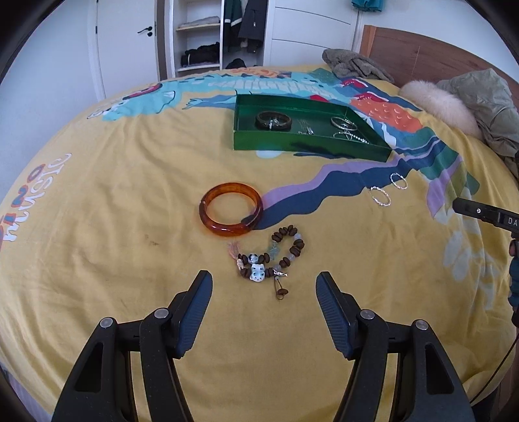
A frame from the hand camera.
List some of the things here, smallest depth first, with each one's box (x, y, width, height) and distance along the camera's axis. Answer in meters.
brown beaded bracelet: [233, 225, 72, 71], 0.189 m
amber bangle: [199, 182, 64, 55], 0.214 m
green tray: [234, 94, 158, 68], 0.371 m
dark bangle: [256, 111, 36, 20], 0.375 m
gray blanket: [322, 49, 72, 34], 0.672 m

